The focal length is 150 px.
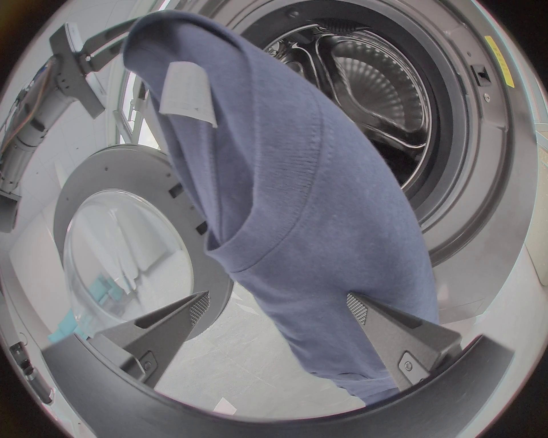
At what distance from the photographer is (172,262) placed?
216mm

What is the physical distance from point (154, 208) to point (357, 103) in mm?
482

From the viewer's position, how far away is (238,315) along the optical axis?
0.566m

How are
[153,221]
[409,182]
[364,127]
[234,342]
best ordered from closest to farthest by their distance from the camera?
[409,182] < [153,221] < [364,127] < [234,342]

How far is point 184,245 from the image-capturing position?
228 millimetres

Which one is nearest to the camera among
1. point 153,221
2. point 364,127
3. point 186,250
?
point 153,221

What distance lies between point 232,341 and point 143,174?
0.609 m

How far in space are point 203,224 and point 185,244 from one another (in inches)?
1.87

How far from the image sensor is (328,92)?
28.5cm

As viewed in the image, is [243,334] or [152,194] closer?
[152,194]

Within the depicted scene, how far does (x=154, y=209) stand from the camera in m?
0.203

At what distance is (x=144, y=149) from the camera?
0.184 m

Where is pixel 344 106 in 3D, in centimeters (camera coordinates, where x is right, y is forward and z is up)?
(17.2, 29.0, 27.5)

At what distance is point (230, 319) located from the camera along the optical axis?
56.3cm

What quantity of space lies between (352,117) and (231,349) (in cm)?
82.5

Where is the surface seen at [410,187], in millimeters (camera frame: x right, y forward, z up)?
(186, 157, 43)

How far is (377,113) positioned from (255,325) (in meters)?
0.766

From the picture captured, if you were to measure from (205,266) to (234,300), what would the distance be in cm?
52.7

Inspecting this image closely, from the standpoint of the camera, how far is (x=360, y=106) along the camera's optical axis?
0.904 feet

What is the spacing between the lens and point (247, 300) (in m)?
0.619

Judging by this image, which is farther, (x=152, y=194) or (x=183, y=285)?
(x=183, y=285)

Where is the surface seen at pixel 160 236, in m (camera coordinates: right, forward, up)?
(-0.184, 0.203, -0.029)
